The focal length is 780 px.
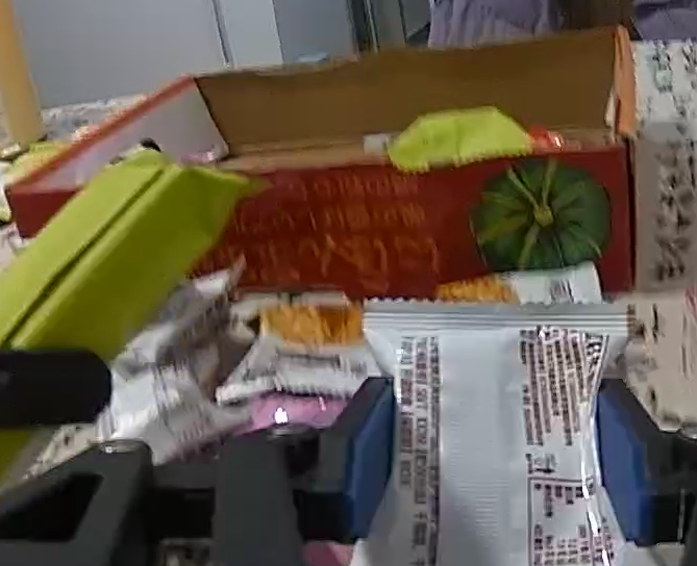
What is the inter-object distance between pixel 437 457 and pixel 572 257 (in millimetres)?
201

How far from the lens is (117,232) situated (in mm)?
191

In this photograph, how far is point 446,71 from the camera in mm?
522

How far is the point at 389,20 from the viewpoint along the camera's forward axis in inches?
166.94

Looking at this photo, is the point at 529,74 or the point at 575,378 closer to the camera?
the point at 575,378

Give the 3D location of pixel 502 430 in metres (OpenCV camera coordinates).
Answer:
(0.028, 0.027, 0.139)

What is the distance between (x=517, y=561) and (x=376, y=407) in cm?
3.6

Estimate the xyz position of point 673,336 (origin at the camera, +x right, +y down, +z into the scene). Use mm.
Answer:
(127, 23, 287)

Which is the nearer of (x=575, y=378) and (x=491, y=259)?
(x=575, y=378)

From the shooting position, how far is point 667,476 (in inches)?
3.56

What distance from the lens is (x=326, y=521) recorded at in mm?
95

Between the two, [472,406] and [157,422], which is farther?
[157,422]

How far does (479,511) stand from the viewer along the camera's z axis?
129 millimetres

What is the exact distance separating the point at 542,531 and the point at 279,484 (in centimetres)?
6.0

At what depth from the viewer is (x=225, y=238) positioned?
36.6cm

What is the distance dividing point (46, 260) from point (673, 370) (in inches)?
8.50

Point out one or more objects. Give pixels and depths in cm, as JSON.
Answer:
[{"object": "white packet", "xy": [509, 453], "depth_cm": 13.6}]

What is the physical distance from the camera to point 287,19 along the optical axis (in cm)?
304.9
